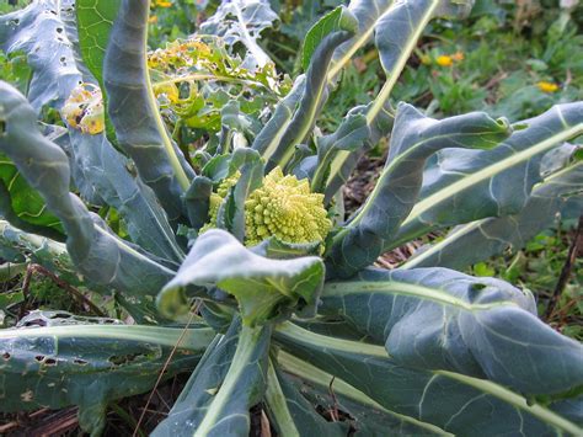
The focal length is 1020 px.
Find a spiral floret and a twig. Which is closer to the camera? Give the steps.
Spiral floret: at (285, 212), depth: about 79.5 cm
Twig: at (68, 289), depth: about 93.3 cm
Comparison: 79.5 < 93.3
Closer to the camera: spiral floret
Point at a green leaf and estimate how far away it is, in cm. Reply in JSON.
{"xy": [405, 180], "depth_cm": 79.5}
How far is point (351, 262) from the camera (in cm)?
83.7
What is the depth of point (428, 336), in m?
0.718
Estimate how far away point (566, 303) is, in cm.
112.7
